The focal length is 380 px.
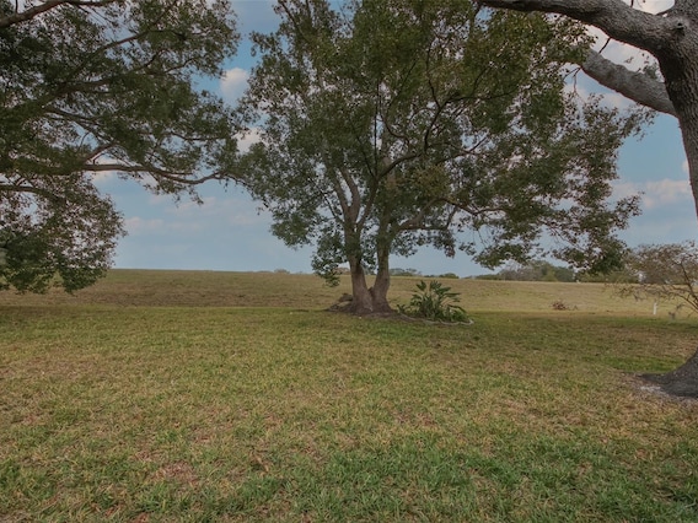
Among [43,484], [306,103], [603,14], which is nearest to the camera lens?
[43,484]

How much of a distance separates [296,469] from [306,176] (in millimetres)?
8162

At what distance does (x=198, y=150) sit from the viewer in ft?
34.3

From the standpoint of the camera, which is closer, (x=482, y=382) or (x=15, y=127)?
(x=482, y=382)

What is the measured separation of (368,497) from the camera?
6.82 ft

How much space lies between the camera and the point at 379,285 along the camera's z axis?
10.9m

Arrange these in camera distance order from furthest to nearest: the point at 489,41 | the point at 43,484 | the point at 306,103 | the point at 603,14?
the point at 306,103, the point at 489,41, the point at 603,14, the point at 43,484

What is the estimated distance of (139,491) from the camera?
2.11 m

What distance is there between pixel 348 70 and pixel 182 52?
18.0 ft

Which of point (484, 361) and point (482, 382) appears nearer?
point (482, 382)

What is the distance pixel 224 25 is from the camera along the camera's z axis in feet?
31.9

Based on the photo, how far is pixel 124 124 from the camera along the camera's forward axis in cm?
879

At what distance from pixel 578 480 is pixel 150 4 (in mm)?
11024

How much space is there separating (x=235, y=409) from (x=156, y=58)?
9659mm

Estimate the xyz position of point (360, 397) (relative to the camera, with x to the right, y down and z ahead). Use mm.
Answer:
(116, 1322, 3737)

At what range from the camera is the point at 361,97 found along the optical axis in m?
7.79

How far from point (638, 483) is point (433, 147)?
742 cm

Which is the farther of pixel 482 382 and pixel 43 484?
pixel 482 382

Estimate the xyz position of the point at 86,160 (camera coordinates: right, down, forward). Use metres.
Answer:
(-6.56, -2.54, 9.66)

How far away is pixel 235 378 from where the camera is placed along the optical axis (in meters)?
4.25

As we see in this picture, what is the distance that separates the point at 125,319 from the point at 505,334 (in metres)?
8.48

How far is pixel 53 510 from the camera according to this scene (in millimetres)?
1956

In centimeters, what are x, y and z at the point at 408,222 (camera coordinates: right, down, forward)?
(153, -99, 982)
